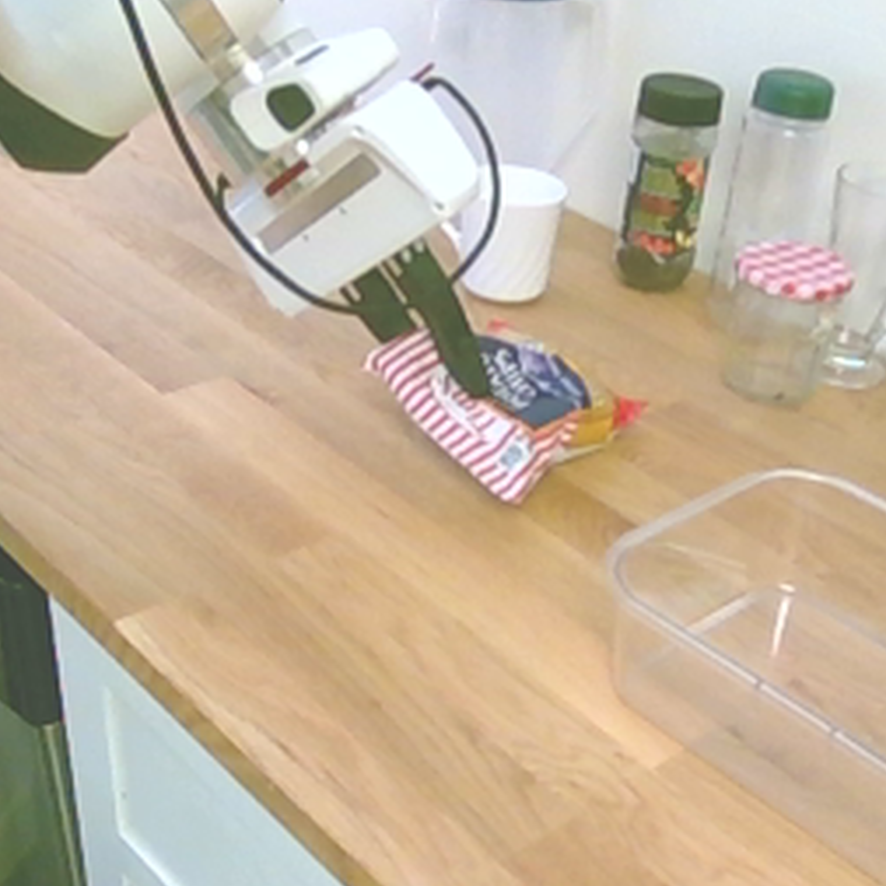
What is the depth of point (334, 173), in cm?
76.3
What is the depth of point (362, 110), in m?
0.711
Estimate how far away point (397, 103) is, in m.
0.719
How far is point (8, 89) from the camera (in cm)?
63.2
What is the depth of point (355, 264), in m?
0.800
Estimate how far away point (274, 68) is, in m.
0.738
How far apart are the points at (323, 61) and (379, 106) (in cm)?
4.0
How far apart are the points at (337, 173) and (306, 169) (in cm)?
1.9
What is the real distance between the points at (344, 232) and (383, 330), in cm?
7.0
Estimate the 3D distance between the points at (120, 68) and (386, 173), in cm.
14.6
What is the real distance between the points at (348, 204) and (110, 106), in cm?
14.7
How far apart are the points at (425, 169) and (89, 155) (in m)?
0.169
